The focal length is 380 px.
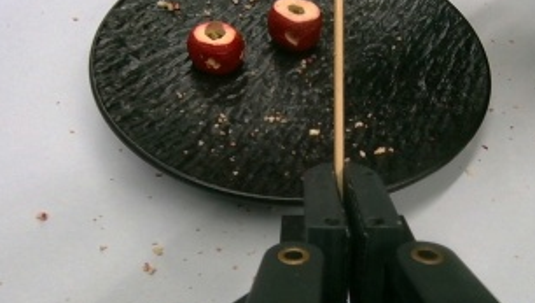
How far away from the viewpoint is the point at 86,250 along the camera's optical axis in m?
0.159

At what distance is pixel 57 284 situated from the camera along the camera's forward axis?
151mm

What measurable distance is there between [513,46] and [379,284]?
0.241 metres

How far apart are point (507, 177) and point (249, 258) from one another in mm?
133

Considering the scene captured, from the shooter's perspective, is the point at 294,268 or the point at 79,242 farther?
the point at 79,242

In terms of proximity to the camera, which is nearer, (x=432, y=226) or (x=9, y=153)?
(x=432, y=226)

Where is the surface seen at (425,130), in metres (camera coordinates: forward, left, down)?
(0.175, -0.075, -0.010)

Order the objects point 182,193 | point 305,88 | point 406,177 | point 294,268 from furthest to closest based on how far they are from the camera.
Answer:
point 305,88 > point 182,193 > point 406,177 > point 294,268

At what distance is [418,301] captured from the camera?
0.191ft

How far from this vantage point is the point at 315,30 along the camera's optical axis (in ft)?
0.704

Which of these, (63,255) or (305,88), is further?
(305,88)

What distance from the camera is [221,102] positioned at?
0.196 meters

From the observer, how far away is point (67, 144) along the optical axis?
19.4 centimetres

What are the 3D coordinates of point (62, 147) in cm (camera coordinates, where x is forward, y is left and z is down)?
(19.2, 9.9, -0.1)

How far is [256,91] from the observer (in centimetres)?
20.2

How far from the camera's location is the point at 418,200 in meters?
0.171

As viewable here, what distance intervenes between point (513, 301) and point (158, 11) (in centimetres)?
23.4

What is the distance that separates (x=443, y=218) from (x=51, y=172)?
0.182 metres

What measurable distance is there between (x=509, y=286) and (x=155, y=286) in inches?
5.66

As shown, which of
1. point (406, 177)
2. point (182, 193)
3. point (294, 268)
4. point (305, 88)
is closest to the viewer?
point (294, 268)

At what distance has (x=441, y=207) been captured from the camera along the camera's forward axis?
16.9cm

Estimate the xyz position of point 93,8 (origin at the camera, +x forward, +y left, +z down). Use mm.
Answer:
(264, 113, -94)
